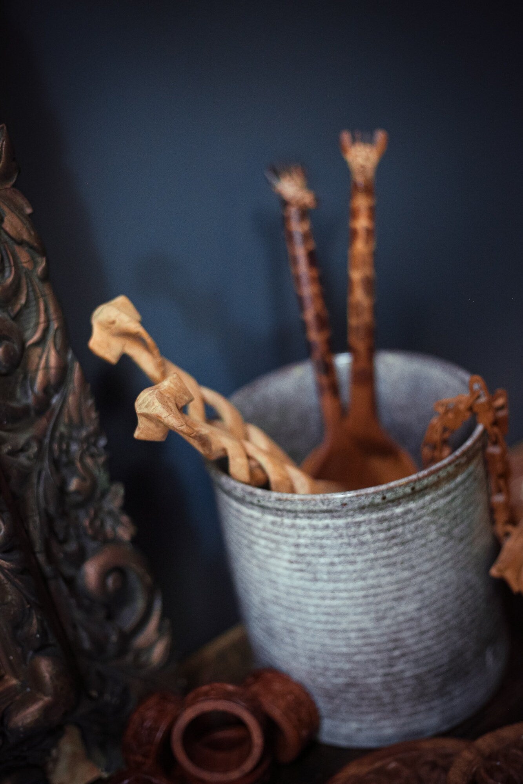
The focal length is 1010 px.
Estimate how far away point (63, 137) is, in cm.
50.7
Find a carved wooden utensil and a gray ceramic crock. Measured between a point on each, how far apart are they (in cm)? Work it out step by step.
Carved wooden utensil: pixel (361, 416), depth ≈ 57.6 cm
Gray ceramic crock: pixel (370, 564), depth ≈ 48.3 cm
Gap across the image ≈ 6.9 cm
Depth gap = 57.6 − 48.3 = 9.3 cm
Straight-line distance = √(gap across the image² + depth gap²) = √(6.9² + 9.3²) = 11.6 cm
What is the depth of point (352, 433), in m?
0.579
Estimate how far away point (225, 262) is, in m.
0.590
